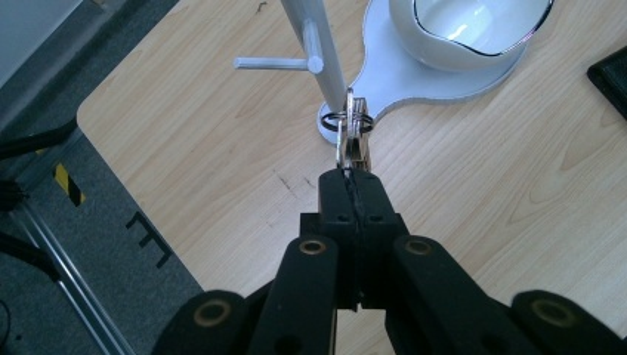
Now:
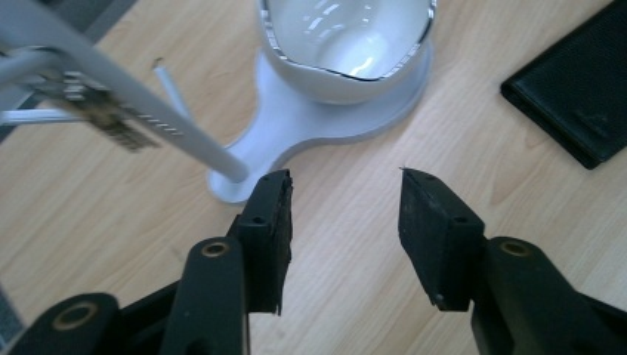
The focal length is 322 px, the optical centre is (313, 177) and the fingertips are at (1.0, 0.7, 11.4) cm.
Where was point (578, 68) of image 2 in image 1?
out of view
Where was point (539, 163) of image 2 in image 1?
[608, 140]
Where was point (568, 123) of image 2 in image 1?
out of view
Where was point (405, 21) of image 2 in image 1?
[517, 1]
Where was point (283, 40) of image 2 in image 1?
[418, 6]
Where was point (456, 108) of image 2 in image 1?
[543, 83]
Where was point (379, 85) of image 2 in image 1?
[494, 59]
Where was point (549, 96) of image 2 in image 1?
out of view
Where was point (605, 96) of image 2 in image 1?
out of view
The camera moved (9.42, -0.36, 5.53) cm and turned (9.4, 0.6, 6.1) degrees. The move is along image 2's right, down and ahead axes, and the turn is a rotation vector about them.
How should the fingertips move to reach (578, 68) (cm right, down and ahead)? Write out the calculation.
Same point in image 1: out of view, so can't triangulate
Depth by eye ≈ 25.1 cm
Right of the camera ≈ 20.9 cm
Down from the camera ≈ -8.6 cm
From the fingertips = (right, down, depth) - fingertips = (20.9, -8.6, 25.1) - (1.0, 0.7, 11.4) = (19.9, -9.3, 13.7) cm
If I closed now, would that point be between the fingertips? no
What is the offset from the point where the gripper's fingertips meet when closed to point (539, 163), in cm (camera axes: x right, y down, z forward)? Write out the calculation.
Same point in image 1: (608, 140)
Lens distortion: small
Without the rotation = (608, 140) rotated by (-9.4, -0.6, -6.1) degrees = (595, 163)
Parallax in x = 595 - 539 = 56 px
Pixels from centre = 595 - 313 = 282 px
Depth = (focal length × move right - pixels from centre × move ahead) / parallax = (322 × 9.42 - 282 × 5.53) / 56 = (3033.24 - 1559.46) / 56 = 1473.78 / 56 = 26.3 cm
Right of the camera = (x - centre x) × depth / focal length = (539 - 313) × 26.3 / 322 = 18.5 cm
Down from the camera = (y - centre y) × depth / focal length = (163 - 177) × 26.3 / 322 = -1.1 cm
From the fingertips = (right, down, depth) - fingertips = (18.5, -1.1, 26.3) - (1.0, 0.7, 11.4) = (17.5, -1.8, 14.9) cm
If I closed now, would that point be between the fingertips? no
